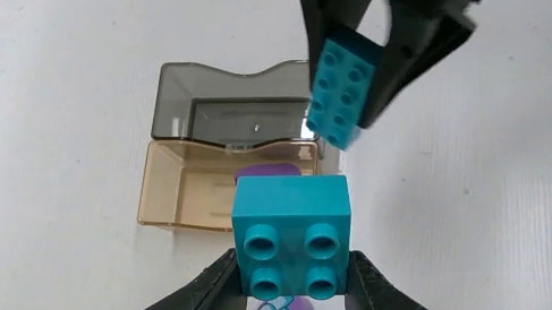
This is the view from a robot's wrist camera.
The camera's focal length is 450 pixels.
A gripper closing on the square teal brick @ (291, 221) needs an opening of about 0.031 meters.
The square teal brick @ (291, 221) appears at a camera distance of 0.116 meters.
